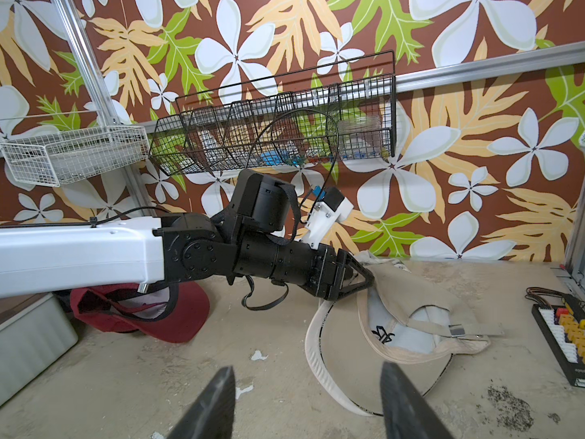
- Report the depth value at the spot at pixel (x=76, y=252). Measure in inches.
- Approximately 10.4 inches.
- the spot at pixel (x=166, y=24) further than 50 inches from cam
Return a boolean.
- false
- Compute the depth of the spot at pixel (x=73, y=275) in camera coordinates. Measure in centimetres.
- About 26.8 centimetres.
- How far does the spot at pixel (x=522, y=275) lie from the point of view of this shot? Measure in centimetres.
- It's roughly 54.3 centimetres from the lens.
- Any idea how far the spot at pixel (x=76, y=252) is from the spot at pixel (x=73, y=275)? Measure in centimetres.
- About 2.1 centimetres, straight-line.
